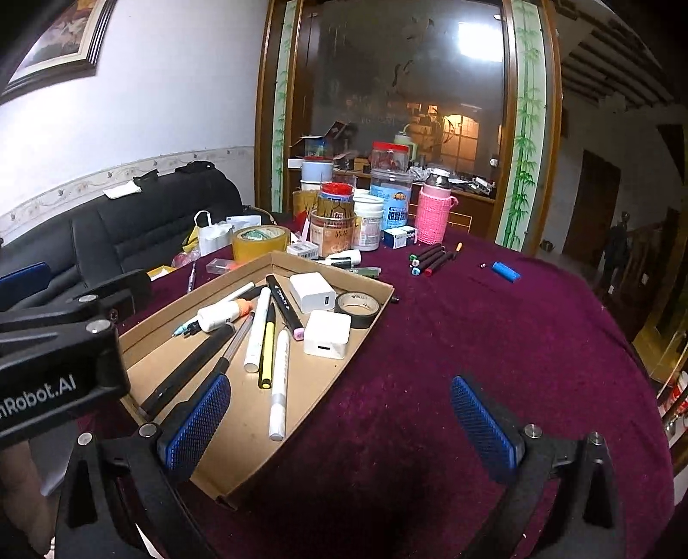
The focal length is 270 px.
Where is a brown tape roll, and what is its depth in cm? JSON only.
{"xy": [260, 243], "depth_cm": 41.5}
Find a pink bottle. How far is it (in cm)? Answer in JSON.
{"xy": [434, 215], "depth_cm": 56.7}
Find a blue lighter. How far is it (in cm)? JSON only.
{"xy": [506, 272], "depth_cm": 48.8}
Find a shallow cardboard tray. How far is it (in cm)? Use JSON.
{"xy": [241, 456], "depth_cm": 16.4}
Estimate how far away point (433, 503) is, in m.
0.140
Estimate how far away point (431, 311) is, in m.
0.360
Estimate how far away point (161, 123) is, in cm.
97.5
